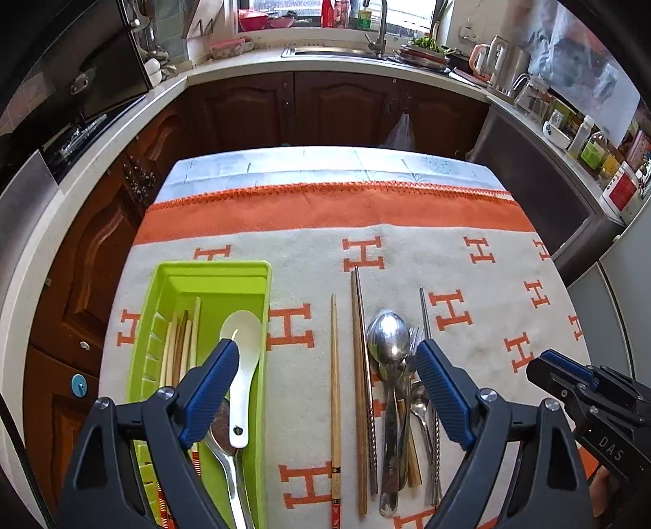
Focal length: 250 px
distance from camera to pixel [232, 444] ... 13.5cm
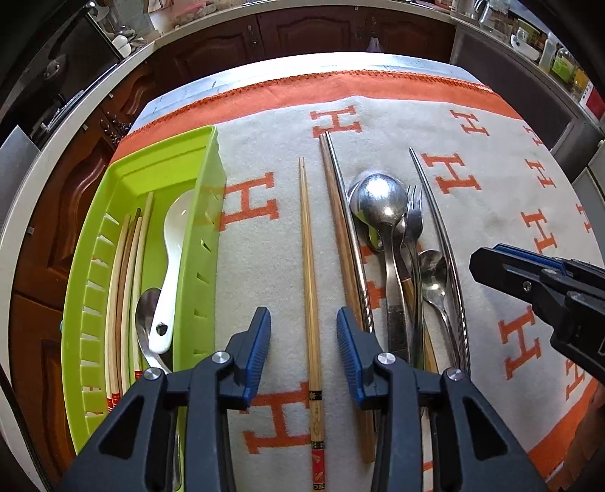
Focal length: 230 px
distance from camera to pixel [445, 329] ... 11.5cm
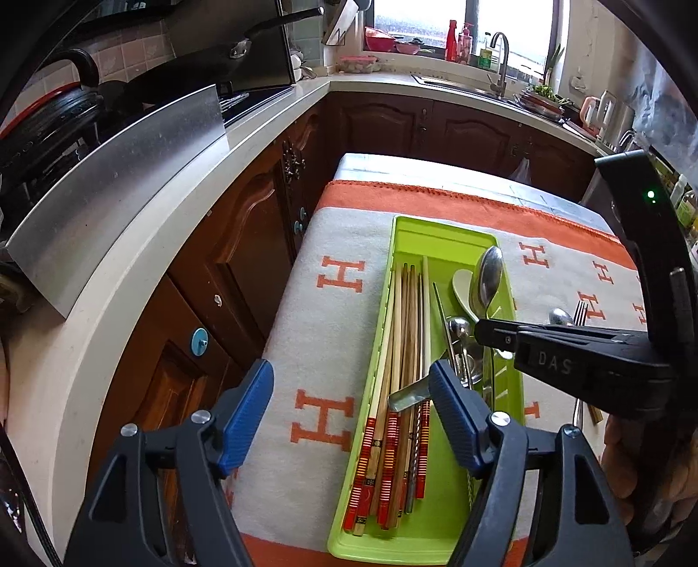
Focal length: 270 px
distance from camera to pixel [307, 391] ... 20.5cm
